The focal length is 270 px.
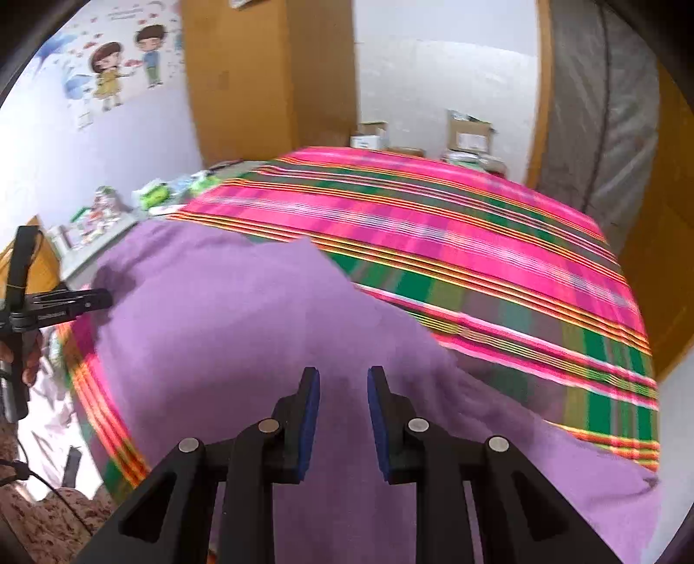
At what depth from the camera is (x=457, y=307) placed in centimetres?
21.7

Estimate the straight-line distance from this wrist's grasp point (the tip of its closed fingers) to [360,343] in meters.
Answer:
0.039

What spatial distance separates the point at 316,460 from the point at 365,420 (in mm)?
35

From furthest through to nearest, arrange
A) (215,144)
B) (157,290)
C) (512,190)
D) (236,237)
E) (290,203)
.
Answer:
(215,144) → (512,190) → (290,203) → (236,237) → (157,290)

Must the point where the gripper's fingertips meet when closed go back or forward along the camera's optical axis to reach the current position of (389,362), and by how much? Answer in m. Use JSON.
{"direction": "forward", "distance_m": 0.026}

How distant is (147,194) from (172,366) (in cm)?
106.8

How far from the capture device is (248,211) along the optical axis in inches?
14.65

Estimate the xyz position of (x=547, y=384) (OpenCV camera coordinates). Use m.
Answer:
(0.158, 0.062, 0.156)

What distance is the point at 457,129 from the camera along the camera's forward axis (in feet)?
3.120

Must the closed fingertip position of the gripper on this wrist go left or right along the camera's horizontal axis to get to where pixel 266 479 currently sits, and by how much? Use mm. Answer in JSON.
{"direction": "left", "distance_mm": 22}

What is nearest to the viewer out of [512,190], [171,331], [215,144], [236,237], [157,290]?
[171,331]

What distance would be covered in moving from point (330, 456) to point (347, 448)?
0.010 m

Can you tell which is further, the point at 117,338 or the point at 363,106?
the point at 363,106

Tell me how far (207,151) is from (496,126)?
160.2 centimetres

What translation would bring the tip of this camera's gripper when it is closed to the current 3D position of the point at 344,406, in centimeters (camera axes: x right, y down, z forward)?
(-0.1, 2.0, 1.2)

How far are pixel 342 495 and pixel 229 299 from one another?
167 millimetres

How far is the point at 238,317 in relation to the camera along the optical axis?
0.618 feet

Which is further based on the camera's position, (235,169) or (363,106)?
(363,106)

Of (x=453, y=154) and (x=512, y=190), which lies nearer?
(x=512, y=190)

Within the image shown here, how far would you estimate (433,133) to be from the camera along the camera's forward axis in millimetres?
1125

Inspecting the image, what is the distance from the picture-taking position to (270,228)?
0.328 meters

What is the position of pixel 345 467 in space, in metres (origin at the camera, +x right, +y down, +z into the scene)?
(0.001, 0.085, 0.121)

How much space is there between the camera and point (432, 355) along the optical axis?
0.155 metres

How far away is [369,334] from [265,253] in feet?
0.469

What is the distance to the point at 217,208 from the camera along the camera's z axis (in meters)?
0.396

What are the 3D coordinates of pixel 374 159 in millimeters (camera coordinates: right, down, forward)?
(68, -330, 538)

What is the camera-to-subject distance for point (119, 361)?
17.3 cm
